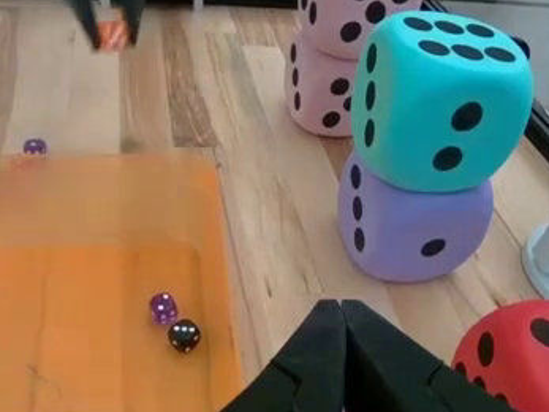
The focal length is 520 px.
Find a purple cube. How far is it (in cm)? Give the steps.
Position in the image: (412, 232)
Endpoints: (339, 210), (481, 240)
Size in the image = √((481 - 339)² + (240 - 210)²) = 145 px
Physical size ≈ 9.9 cm
Depth = focal length · physical size / size in the image = 520 · 9.9 / 145 = 35.5 cm
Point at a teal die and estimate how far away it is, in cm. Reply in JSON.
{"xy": [443, 80], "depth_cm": 25.7}
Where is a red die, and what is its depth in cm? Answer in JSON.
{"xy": [546, 354], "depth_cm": 24.1}
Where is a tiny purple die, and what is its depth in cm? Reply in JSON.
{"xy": [162, 301], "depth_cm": 31.1}
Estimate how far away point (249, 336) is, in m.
0.318
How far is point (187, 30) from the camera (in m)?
0.586
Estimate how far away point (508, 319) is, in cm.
26.0
